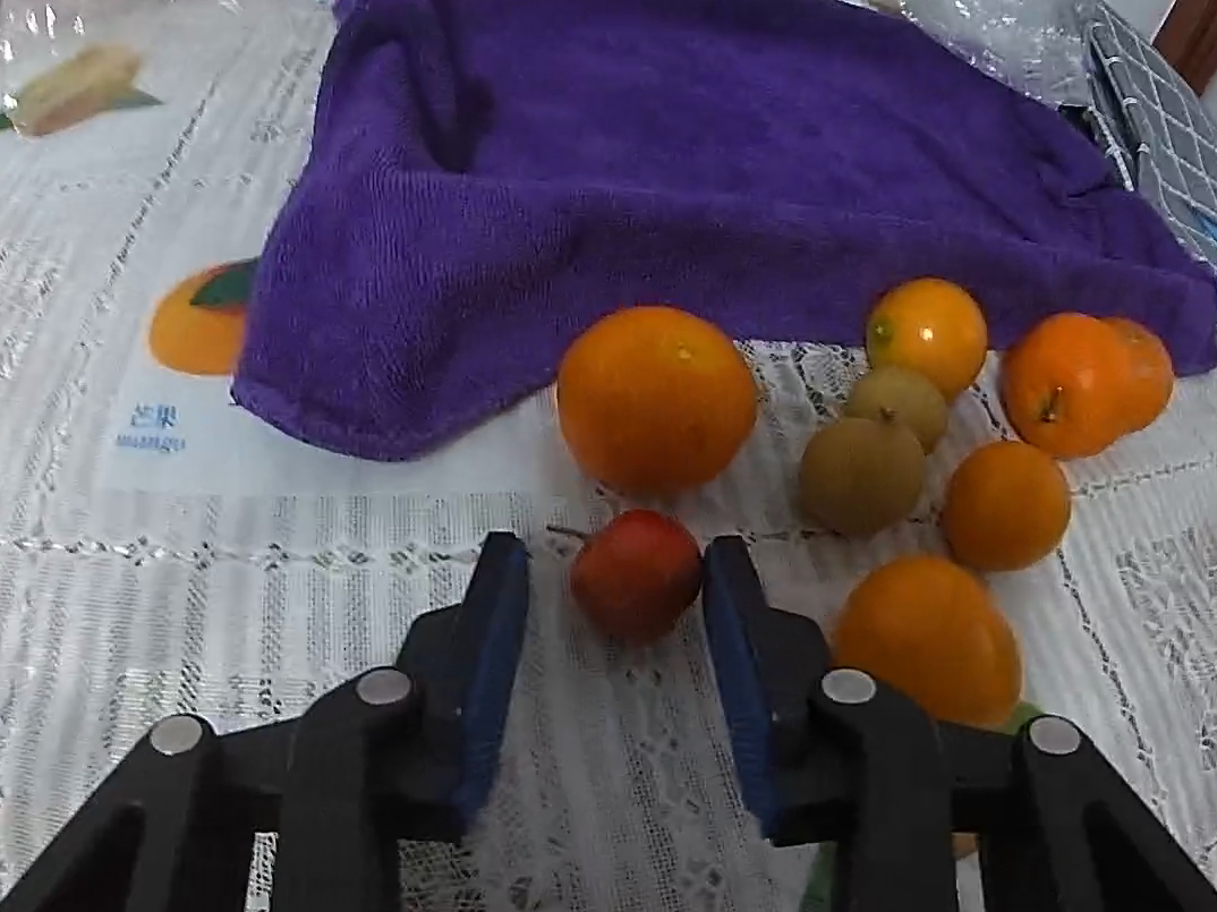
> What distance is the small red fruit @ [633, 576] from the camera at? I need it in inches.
approximately 4.5 inches
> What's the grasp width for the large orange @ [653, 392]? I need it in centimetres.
approximately 3.9 centimetres
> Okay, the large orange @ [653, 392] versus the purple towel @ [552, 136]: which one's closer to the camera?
the large orange
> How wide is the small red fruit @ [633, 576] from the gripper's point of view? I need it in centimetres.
approximately 2.2 centimetres
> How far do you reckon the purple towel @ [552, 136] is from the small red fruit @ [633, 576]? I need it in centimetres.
approximately 15.8 centimetres
